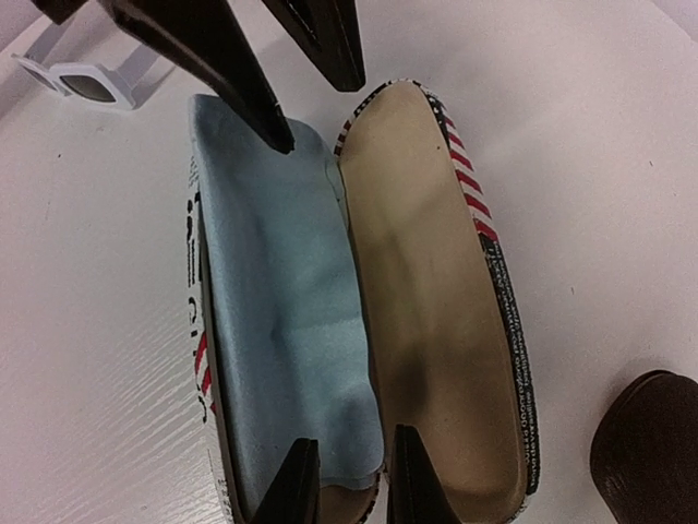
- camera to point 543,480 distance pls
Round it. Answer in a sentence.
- The camera is 12 cm from point 543,480.
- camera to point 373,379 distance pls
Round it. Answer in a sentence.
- The camera is 12 cm from point 373,379.
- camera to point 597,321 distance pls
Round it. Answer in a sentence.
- The camera is 14 cm from point 597,321.
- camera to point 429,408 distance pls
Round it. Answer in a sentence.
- The camera is 12 cm from point 429,408.
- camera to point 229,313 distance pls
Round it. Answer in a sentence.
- The camera is 10 cm from point 229,313.
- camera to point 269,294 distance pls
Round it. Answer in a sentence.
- The camera is 12 cm from point 269,294.
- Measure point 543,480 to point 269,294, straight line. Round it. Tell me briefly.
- About 13 cm apart.
